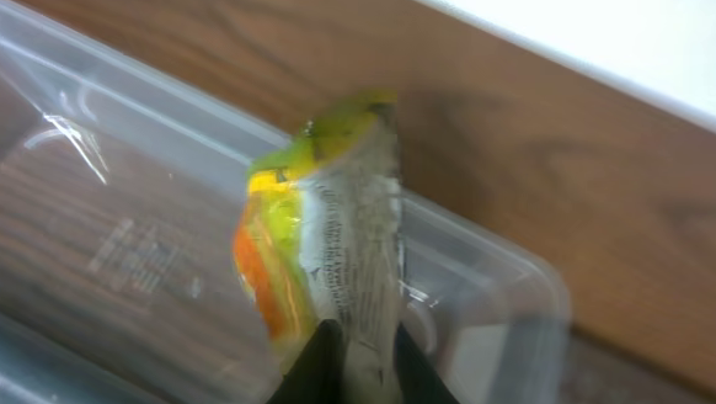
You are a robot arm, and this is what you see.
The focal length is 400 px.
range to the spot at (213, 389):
0.214 meters
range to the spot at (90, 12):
0.294 meters
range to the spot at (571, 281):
0.266 meters
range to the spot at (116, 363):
0.213 meters
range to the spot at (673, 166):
0.311 meters
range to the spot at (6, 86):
0.226 meters
